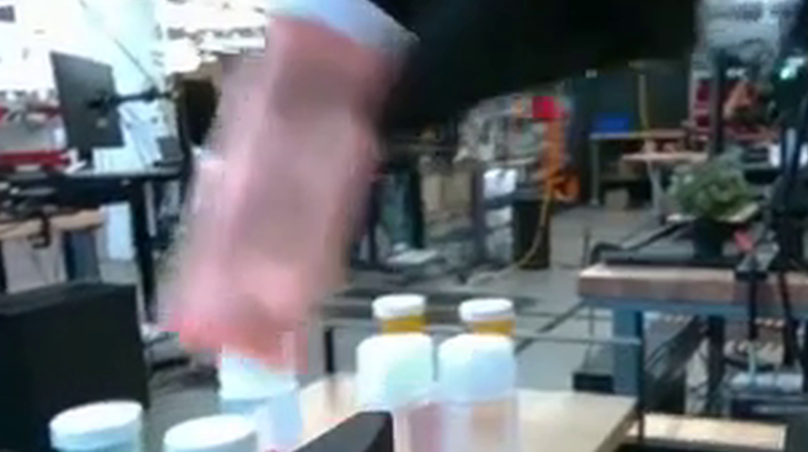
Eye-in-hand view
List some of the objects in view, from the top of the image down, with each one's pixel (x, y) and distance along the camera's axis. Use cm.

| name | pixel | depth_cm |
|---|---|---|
| black computer monitor | [86, 89] | 407.9 |
| bottle with yellow cap | [394, 314] | 44.9 |
| bottle with yellow cap | [482, 314] | 43.1 |

